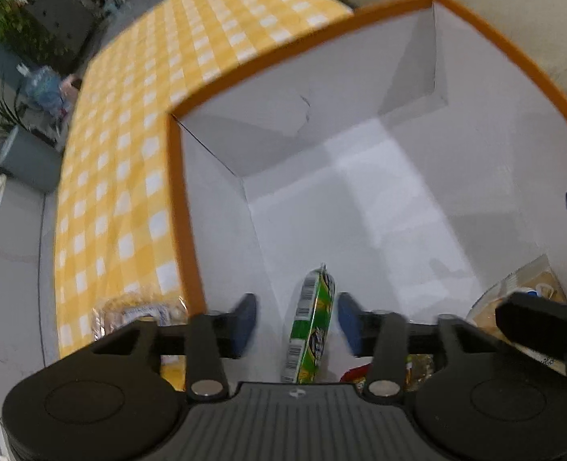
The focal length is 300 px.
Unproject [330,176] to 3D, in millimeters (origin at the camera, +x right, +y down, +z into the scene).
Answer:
(40, -46, 253)

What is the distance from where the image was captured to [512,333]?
0.067 metres

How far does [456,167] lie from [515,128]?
0.069m

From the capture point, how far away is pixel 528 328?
6.0cm

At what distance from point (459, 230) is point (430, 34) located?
0.155 metres

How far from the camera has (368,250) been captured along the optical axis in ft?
0.728

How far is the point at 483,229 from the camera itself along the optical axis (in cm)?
19.2

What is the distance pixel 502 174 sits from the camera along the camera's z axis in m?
0.189

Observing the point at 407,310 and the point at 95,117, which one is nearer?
the point at 407,310

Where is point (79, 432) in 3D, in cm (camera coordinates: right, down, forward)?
(-4.0, 3.9, 3.9)

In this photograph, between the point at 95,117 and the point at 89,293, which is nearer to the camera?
the point at 89,293

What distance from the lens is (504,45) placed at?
11.4cm

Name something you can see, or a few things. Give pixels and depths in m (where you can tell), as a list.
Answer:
- green foil-wrapped sausage-shaped snack stick (312, 322)
- white label (142, 313): 0.242 m
- yellow-and-white checked tablecloth (125, 128): 0.422 m

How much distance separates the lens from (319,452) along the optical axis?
4.1cm

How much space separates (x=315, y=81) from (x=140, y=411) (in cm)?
22.3

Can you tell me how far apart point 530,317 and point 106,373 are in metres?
0.110

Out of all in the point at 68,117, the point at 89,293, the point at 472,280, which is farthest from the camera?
the point at 68,117

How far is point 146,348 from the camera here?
0.074 m
